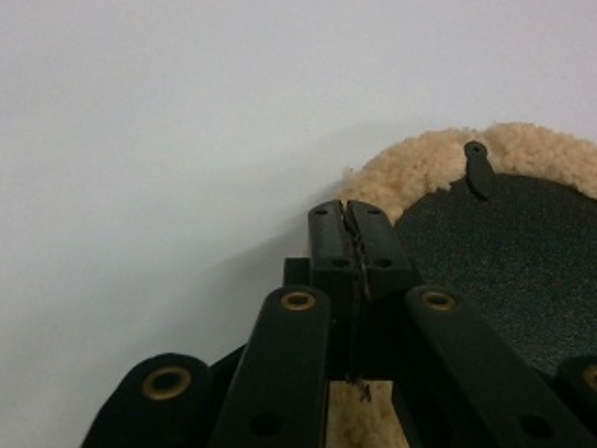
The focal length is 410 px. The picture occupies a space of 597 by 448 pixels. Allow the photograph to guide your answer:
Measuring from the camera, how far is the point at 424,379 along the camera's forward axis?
6.5cm

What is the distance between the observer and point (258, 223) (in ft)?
0.482

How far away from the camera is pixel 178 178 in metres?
0.156

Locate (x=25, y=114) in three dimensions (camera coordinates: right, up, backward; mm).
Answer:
(-115, 46, -171)

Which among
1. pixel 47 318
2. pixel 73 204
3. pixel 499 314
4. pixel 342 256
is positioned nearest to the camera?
pixel 342 256

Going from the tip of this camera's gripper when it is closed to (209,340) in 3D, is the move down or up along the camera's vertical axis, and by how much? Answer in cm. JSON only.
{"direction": "down", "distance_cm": 3.4}

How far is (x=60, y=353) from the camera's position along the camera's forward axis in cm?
12.4

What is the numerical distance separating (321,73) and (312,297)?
0.138 meters

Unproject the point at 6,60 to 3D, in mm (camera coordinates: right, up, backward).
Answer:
(-134, 75, -187)

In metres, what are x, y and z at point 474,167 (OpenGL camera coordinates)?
(0.059, 0.019, -0.134)

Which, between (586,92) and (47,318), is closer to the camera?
(47,318)

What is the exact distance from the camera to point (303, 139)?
0.166 metres

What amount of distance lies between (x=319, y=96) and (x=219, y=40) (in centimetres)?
6.0

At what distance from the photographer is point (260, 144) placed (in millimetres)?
164

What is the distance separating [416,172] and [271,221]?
2.10 inches

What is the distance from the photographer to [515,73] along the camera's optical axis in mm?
186

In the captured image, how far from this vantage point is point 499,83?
18.3 centimetres

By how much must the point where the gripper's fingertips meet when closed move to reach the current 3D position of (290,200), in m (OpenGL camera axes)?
(-0.015, 0.011, -0.040)

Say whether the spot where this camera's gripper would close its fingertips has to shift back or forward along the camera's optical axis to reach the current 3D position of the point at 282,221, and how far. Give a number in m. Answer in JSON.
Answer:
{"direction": "forward", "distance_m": 0.036}

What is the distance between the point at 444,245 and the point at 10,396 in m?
0.135

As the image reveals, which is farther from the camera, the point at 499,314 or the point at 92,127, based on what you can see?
the point at 92,127

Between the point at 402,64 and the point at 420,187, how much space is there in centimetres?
8.6

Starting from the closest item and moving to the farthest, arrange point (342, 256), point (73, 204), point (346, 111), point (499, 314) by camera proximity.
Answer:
1. point (342, 256)
2. point (499, 314)
3. point (73, 204)
4. point (346, 111)

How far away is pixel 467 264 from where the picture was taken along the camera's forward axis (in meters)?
0.116

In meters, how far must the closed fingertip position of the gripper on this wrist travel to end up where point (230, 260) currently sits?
0.046

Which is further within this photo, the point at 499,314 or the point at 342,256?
the point at 499,314
